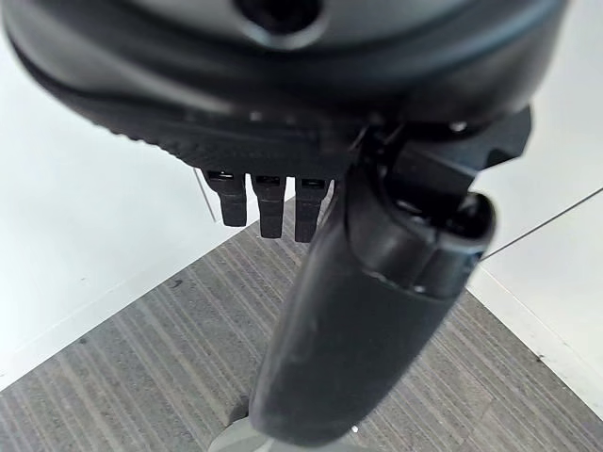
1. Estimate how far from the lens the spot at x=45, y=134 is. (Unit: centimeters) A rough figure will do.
29 cm or so.
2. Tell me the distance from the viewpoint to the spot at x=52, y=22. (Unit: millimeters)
About 37 mm from the camera.
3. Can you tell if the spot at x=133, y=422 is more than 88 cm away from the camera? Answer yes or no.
No.
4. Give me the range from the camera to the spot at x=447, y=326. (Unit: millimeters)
Close to 698 mm.
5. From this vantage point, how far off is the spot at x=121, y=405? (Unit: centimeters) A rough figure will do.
I'd estimate 54 cm.
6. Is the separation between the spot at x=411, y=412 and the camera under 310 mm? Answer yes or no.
No.
